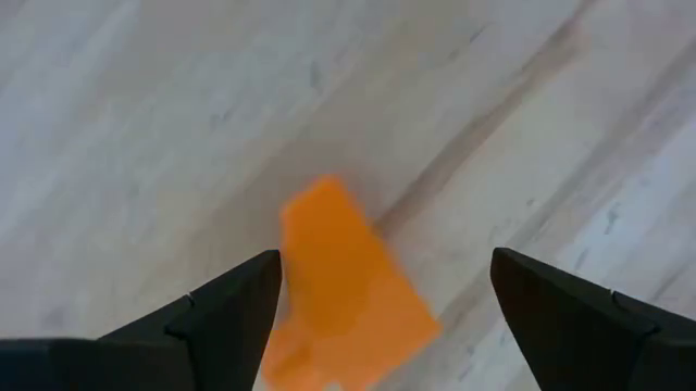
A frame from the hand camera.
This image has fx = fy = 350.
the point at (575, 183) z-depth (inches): 6.0
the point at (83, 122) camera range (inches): 5.1
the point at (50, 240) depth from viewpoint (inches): 5.2
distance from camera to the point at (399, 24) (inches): 5.4
